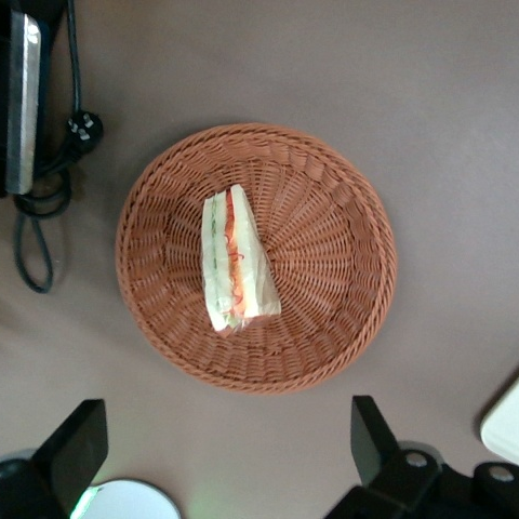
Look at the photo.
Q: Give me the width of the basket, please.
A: 290 millimetres
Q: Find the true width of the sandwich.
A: 64 millimetres
